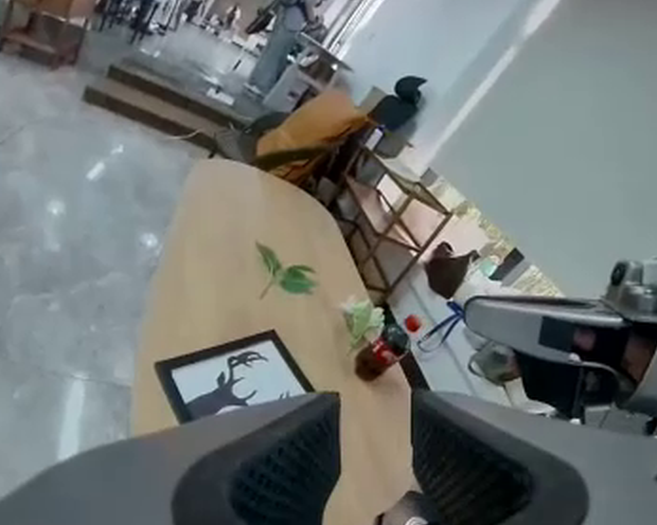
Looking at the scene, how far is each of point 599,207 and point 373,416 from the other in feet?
3.980

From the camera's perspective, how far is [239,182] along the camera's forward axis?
86.4 cm

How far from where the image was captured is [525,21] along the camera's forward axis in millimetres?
1204

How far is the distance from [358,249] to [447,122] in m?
1.013

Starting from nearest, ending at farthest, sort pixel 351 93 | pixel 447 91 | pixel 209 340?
pixel 209 340 < pixel 447 91 < pixel 351 93

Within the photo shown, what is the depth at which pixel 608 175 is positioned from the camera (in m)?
0.844

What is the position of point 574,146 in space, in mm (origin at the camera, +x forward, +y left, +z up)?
(986, -1130, 543)

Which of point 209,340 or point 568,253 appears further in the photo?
point 568,253

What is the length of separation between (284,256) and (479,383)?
34.48 inches

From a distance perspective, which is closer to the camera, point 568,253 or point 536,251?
point 568,253

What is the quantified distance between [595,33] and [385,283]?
1.873 metres

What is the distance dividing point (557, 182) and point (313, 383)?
1.338 metres

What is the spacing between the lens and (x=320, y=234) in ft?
2.949

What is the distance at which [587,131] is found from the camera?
93.6 cm

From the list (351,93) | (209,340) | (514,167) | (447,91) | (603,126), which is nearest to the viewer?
(209,340)

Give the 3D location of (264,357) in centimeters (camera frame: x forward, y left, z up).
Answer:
(46.6, 10.8, -15.5)

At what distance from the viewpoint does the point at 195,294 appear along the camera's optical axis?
49.0 centimetres

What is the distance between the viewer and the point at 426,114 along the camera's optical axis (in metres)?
1.602

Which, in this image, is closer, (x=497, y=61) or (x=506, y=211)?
(x=506, y=211)

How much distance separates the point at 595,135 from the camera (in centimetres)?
90.3

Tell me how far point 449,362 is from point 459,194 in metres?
0.952

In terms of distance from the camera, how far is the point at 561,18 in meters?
1.062

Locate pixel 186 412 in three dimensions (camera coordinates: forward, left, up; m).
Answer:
(0.341, 0.187, -0.192)
